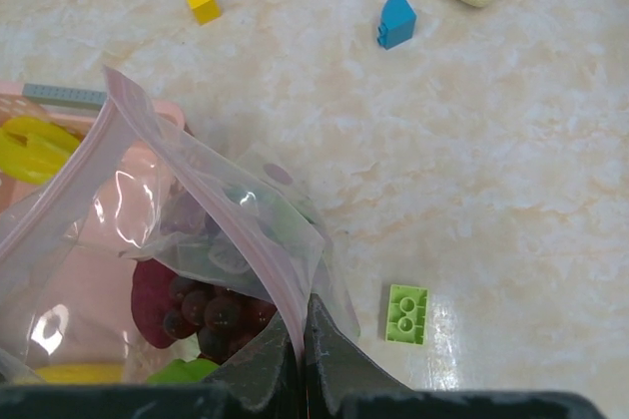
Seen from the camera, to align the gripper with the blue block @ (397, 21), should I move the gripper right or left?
right
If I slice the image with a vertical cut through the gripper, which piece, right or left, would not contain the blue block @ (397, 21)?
left
